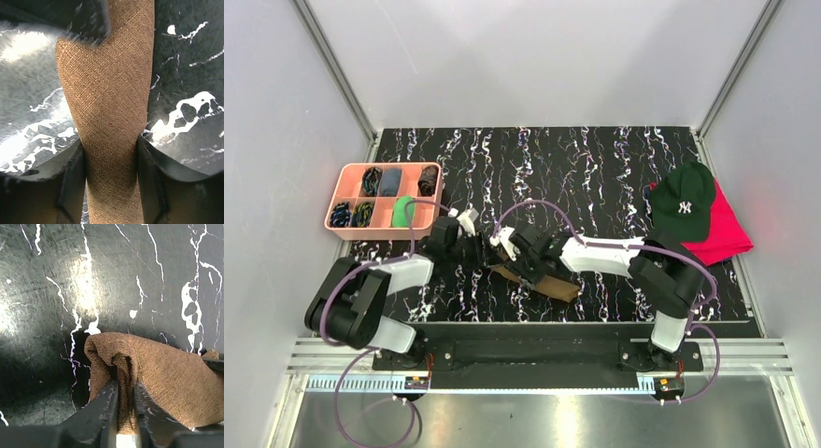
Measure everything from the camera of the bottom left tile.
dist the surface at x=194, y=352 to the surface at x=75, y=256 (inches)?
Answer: 5 in
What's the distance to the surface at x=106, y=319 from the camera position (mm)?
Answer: 152 mm
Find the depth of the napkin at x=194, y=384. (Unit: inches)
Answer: 7 in
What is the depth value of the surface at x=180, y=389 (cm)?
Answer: 16 cm
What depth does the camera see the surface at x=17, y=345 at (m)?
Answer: 0.12 m
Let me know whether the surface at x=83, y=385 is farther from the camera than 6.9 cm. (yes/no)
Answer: Yes
